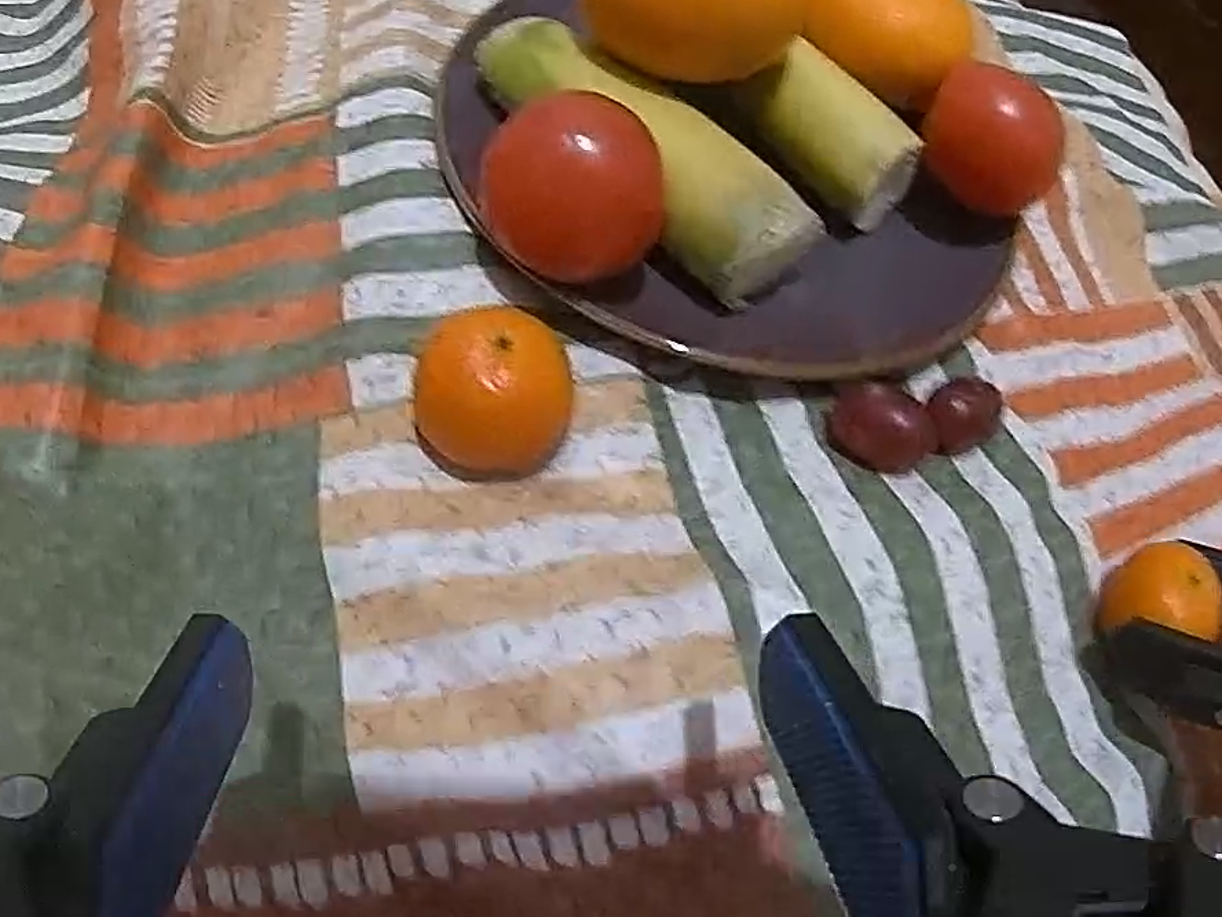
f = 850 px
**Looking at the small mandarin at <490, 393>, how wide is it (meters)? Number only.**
0.036

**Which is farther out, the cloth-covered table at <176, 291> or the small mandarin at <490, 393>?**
cloth-covered table

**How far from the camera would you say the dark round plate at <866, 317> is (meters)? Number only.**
0.222

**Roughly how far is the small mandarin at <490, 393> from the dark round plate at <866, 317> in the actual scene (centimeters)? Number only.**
11.4

